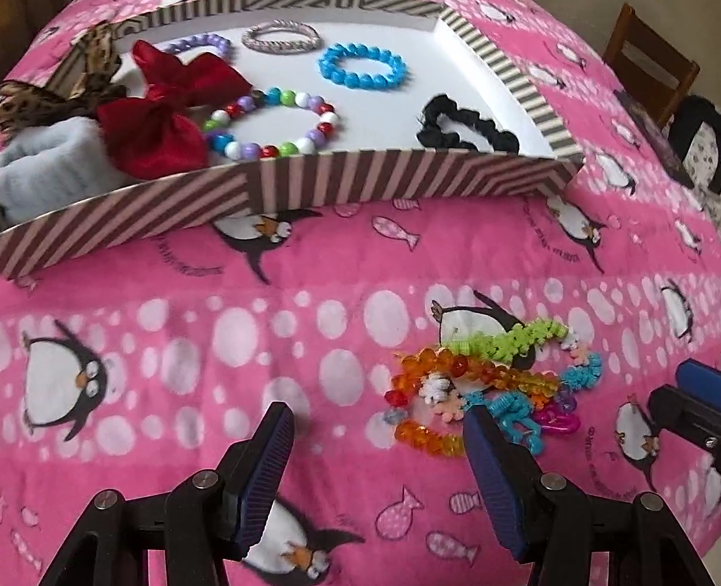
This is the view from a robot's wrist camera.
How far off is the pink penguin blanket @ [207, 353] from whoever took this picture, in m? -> 0.128 m
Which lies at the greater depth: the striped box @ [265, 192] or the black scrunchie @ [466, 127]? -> the black scrunchie
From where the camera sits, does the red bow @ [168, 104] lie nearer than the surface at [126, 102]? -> no
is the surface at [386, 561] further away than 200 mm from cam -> no
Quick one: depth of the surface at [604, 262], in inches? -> 7.4 in
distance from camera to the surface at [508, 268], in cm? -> 17.0 cm
